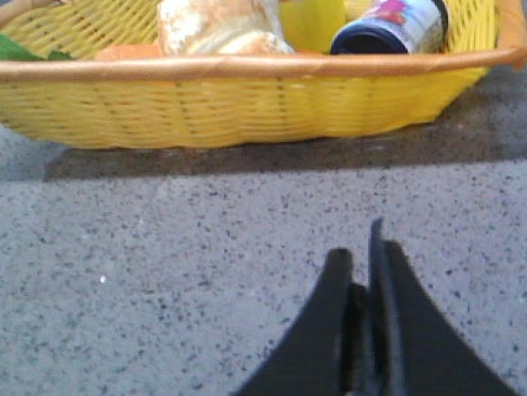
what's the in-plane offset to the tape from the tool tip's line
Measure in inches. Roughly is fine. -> Along its own axes, the gripper should go toward the tape by 1 inch to the left and 0 inches up.
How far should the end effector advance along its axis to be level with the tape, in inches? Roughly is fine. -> The forward distance from the fingertips along the approach axis to the tape is 11 inches.
